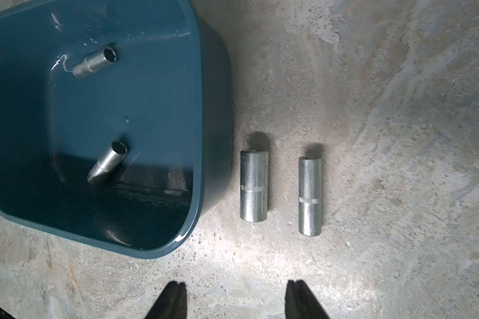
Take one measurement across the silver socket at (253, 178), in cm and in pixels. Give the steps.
Real size ≈ 4.6 cm
Opposite edges: (253, 222), (254, 150)
Size in the image = √((254 − 253)² + (222 − 150)²) = 72 px
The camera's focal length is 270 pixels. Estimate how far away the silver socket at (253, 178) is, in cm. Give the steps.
Depth = focal length × real size / size in the image = 270 × 4.6 / 72 = 17.2 cm
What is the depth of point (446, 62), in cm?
14.7
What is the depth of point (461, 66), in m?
0.14
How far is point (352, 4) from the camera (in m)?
0.16
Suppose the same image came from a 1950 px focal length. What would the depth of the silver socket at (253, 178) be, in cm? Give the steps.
Depth = focal length × real size / size in the image = 1950 × 4.6 / 72 = 124.6 cm
